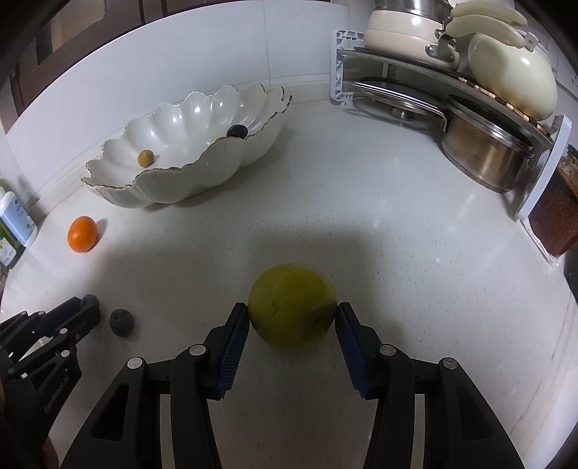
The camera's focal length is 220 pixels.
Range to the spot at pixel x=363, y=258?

Depth: 16.4 cm.

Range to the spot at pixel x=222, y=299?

Depth: 14.9 cm.

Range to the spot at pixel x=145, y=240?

Depth: 18.8 cm.

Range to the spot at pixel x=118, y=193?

Depth: 14.9 cm.

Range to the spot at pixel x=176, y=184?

Depth: 16.2 cm.

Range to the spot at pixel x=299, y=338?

Depth: 10.4 cm.

